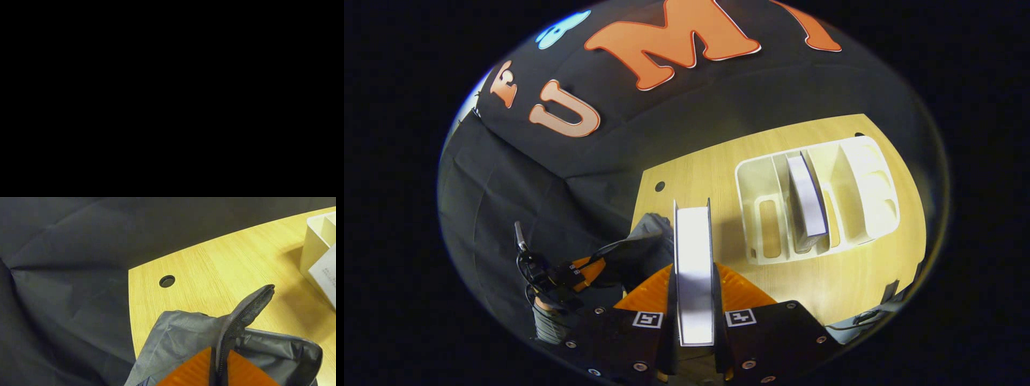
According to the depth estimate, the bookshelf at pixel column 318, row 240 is 0.303 m from the camera.
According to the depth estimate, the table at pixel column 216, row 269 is 0.603 m from the camera.
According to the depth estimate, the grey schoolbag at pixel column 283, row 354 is 0.326 m from the camera.
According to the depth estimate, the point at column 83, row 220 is 0.527 m from the camera.
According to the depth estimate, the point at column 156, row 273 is 0.693 m from the camera.
